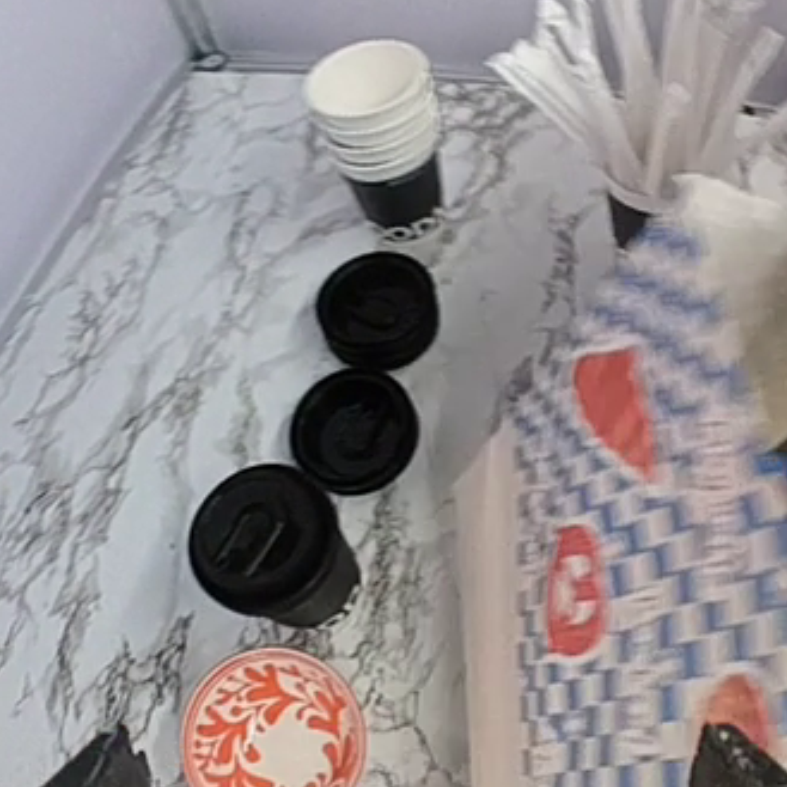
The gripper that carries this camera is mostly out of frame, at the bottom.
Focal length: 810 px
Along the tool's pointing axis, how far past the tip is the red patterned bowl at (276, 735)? around 10.3in
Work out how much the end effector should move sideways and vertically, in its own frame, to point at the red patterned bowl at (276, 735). 3.4in left, 12.7in down
